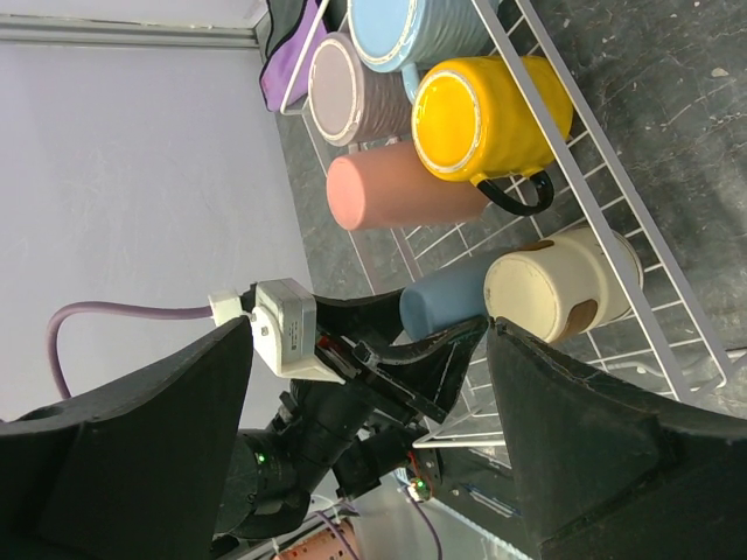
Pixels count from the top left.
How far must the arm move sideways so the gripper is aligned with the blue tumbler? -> The lateral move that lines the hand up with the blue tumbler is 0.06 m right.
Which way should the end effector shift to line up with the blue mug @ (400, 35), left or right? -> The side of the gripper that the blue mug @ (400, 35) is on is the right.
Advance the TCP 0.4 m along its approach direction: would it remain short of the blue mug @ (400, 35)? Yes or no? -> No
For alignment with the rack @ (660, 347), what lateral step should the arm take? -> Relative to the jaws, the side-to-side position of the rack is 0.16 m right.
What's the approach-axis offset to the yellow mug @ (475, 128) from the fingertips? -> The gripper's remaining advance to be level with the yellow mug @ (475, 128) is 0.18 m.
